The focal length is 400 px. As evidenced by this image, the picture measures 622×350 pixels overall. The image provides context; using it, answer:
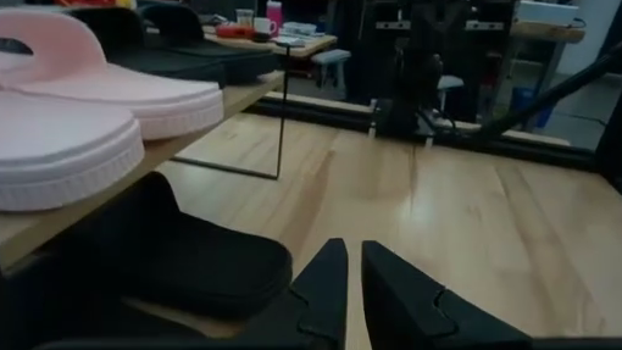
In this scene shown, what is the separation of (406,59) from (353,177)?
0.24m

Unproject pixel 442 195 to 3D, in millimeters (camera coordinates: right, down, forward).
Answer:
(188, 30, 560)

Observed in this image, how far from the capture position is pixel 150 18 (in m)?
0.44

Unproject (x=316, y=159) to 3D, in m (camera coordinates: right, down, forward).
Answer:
(0.009, -0.025, 0.637)

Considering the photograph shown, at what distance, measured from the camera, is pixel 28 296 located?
28.0cm

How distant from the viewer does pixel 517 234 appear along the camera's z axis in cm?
48.4

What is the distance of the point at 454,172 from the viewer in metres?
0.64

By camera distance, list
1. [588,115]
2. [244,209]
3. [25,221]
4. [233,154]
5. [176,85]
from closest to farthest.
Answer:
[25,221], [176,85], [244,209], [233,154], [588,115]

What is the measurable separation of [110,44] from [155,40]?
6.3 cm

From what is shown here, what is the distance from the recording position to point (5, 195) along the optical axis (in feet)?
0.56

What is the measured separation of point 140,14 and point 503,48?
0.47 metres

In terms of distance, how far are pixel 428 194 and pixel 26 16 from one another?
480mm

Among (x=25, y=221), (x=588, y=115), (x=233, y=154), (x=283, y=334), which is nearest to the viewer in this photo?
(x=283, y=334)

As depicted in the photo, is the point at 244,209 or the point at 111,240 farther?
the point at 244,209

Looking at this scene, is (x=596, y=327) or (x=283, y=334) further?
(x=596, y=327)

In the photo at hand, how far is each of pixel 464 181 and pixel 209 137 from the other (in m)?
0.42

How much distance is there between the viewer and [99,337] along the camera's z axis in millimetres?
263

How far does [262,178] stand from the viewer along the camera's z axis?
55.4 cm

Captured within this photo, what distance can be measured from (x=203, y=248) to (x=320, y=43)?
2190 millimetres

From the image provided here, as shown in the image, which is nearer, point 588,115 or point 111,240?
point 111,240

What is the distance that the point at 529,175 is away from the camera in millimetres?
664

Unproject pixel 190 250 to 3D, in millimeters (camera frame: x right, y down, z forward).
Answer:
(-107, 68, 353)

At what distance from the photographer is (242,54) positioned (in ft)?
1.34
